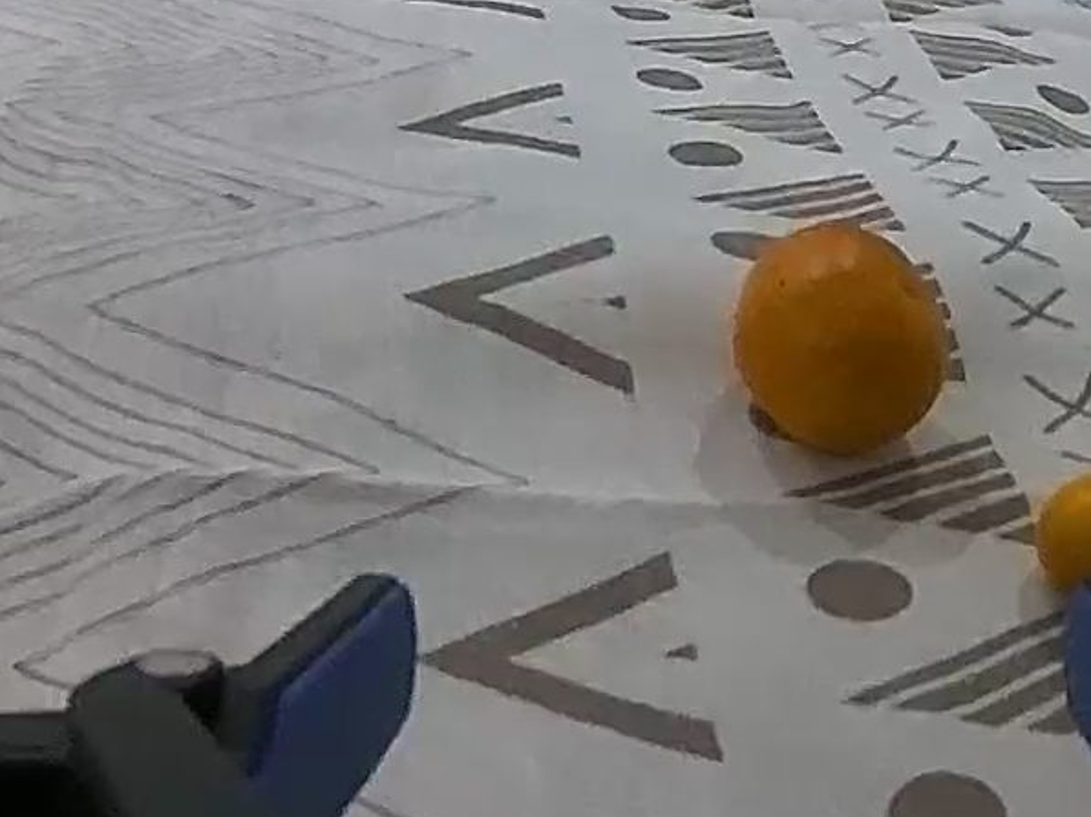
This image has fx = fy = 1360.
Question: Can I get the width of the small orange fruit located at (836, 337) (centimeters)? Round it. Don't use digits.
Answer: Four centimetres

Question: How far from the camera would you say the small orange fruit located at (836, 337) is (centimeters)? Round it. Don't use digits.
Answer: Twenty-four centimetres

